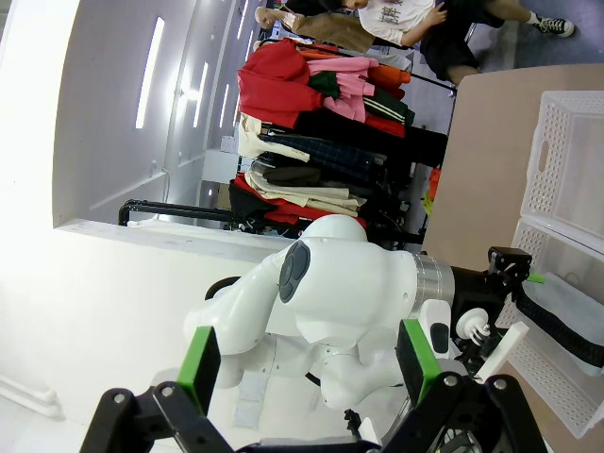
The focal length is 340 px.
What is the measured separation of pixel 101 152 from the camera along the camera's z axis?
7.092ft

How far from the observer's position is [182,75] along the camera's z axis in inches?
140.27

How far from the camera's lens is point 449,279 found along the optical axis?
339 mm

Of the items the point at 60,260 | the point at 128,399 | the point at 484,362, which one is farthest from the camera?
the point at 60,260

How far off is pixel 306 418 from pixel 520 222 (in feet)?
6.88

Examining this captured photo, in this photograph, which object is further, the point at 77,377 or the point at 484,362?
the point at 77,377

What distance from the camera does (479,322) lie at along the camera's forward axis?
315 mm

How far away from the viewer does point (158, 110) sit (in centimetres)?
315.7

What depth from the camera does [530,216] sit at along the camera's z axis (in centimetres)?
45.7

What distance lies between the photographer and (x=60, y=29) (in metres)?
1.33

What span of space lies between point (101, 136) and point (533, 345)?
2648mm

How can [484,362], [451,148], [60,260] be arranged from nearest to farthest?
[484,362]
[451,148]
[60,260]

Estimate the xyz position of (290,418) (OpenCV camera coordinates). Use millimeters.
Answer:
(-105, 1259, 2097)

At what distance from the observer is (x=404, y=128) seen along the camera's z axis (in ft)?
5.74

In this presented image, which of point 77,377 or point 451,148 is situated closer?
point 451,148

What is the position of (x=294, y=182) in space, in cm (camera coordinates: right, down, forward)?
(-5.9, -27.7, 185.7)

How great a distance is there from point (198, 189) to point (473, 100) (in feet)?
18.34

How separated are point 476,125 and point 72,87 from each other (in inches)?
81.84

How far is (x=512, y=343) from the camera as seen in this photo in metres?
0.27

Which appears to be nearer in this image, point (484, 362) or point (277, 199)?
point (484, 362)

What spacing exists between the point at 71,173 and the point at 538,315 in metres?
2.35

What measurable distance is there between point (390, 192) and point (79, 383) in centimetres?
313.1

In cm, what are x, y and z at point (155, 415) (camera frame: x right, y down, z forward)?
(-4.8, 5.8, 9.2)
